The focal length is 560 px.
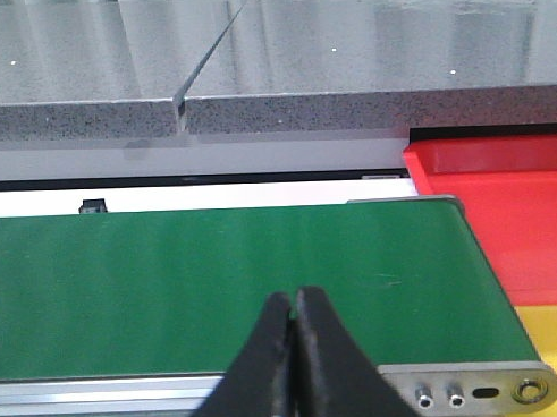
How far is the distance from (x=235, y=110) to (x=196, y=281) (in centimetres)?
24.6

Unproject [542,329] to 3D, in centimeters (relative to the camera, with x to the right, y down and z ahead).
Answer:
(15.9, 7.2, 33.9)

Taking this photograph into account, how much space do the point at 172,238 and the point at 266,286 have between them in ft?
0.262

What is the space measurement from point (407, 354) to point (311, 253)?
0.093 m

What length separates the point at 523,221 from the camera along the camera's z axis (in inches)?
18.76

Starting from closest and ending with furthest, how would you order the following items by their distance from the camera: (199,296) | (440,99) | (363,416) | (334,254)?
(363,416) → (199,296) → (334,254) → (440,99)

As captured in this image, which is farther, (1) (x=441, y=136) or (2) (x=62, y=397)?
(1) (x=441, y=136)

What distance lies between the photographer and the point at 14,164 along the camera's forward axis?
579 millimetres

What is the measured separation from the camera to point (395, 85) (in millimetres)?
521

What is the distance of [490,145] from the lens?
53.6 cm

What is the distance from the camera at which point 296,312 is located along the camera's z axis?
0.337 ft

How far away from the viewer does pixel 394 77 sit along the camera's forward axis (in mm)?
542

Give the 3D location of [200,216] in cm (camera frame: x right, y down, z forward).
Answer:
(-5.2, 0.6, 37.6)

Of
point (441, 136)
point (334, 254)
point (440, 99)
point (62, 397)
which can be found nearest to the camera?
point (62, 397)

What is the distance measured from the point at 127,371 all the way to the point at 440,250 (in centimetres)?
18.4

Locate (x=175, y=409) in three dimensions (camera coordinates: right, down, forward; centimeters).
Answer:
(-4.7, 9.1, 26.2)

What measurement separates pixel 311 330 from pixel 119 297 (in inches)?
9.21

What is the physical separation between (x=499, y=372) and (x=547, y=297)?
11.7 centimetres

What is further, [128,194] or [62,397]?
[128,194]

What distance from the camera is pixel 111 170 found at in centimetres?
57.8

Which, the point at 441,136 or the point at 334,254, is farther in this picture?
the point at 441,136

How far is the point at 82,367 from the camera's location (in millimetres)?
265

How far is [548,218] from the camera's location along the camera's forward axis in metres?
0.479
